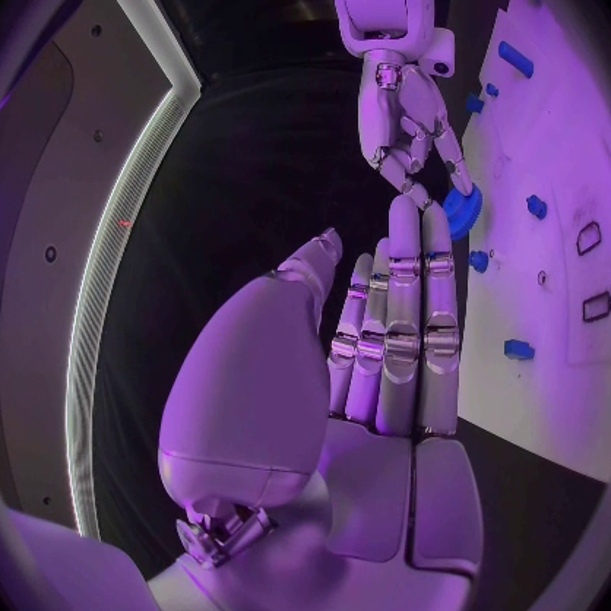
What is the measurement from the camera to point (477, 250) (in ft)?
0.66

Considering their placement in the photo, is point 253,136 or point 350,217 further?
point 253,136

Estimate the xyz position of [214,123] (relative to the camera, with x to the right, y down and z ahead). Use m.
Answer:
(-0.529, -0.840, 0.900)

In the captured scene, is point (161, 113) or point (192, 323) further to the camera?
point (161, 113)

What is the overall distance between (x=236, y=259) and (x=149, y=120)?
1185 millimetres

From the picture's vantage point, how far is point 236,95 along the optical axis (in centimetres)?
90.6

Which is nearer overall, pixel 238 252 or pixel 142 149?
pixel 238 252

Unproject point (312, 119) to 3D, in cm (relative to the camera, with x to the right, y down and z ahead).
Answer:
(2.8, -64.0, 71.5)

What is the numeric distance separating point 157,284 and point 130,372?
38.1 cm

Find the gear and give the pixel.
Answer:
(462, 212)

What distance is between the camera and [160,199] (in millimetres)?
898

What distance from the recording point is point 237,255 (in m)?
0.69

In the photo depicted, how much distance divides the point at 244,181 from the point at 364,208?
0.49 m

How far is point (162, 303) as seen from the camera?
0.74 metres

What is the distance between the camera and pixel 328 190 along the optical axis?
2.100ft

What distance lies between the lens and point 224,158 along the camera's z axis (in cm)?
80.4

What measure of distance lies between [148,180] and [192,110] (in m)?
0.52

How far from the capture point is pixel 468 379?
184 mm
